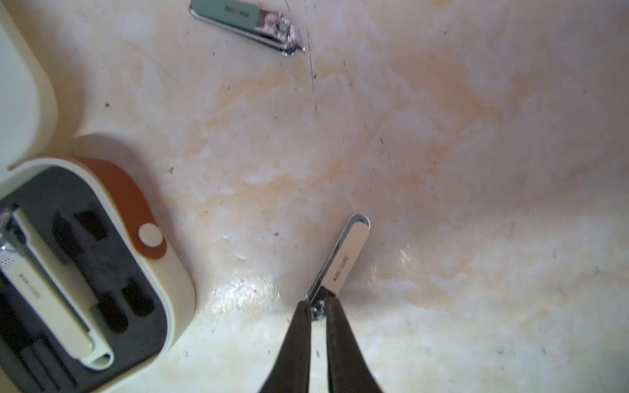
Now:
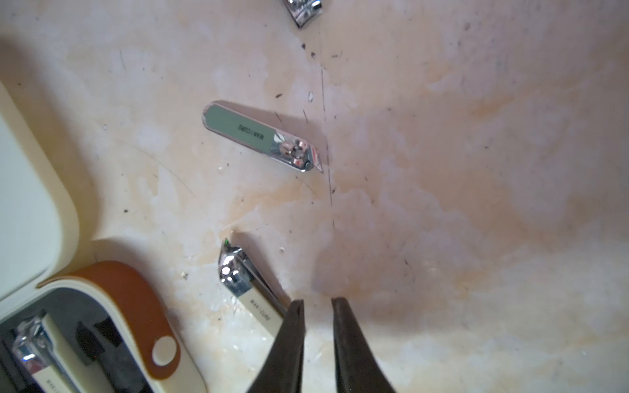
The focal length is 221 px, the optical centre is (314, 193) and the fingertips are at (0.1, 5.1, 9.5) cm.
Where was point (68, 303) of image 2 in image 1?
[44, 193]
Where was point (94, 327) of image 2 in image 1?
[74, 217]
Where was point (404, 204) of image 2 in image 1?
[378, 86]
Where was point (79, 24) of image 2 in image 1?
out of view
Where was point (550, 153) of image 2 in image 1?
[497, 37]
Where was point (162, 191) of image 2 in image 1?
[146, 83]
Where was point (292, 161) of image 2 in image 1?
[276, 34]
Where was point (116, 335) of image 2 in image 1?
[98, 224]
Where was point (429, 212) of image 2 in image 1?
[400, 92]
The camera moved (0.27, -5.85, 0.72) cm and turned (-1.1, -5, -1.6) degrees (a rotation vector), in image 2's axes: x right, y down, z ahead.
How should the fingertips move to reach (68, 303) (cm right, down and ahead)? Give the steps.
In image 1: (44, 193)
Lens distortion: small
Without the rotation = (44, 193) rotated by (1.1, 5, 1.6) degrees = (88, 182)
Shift in y = 182 - 303 = -121 px
Pixels from centre = 182 - 193 = -11 px
Depth = (focal length * move down - pixels from centre * move ahead) / shift = (221 * (-5.85) - (-11) * 0.72) / (-121) = (-1292.85 - (-7.92)) / (-121) = -1284.93 / (-121) = 10.6 cm
Right of the camera ~ -11.8 cm
Down from the camera ~ 4.9 cm
Offset = (right, down, depth) - fingertips = (-11.8, 4.9, 10.6) - (0.1, 5.1, 9.5) = (-11.9, -0.2, 1.1) cm
Between the fingers? no
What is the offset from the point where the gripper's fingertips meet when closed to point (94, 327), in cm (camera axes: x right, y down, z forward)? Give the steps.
In image 1: (74, 217)
Lens distortion: small
Without the rotation = (74, 217) rotated by (1.1, 5, 1.6) degrees = (112, 205)
Shift in y = 205 - 327 = -122 px
Pixels from centre = 205 - 193 = 12 px
Depth = (focal length * move down - pixels from centre * move ahead) / shift = (221 * (-5.85) - 12 * 0.72) / (-122) = (-1292.85 - 8.64) / (-122) = -1301.49 / (-122) = 10.7 cm
Right of the camera ~ -10.7 cm
Down from the camera ~ 6.0 cm
Offset = (right, down, depth) - fingertips = (-10.7, 6.0, 10.7) - (0.1, 5.1, 9.5) = (-10.8, 0.9, 1.2) cm
Between the fingers? no
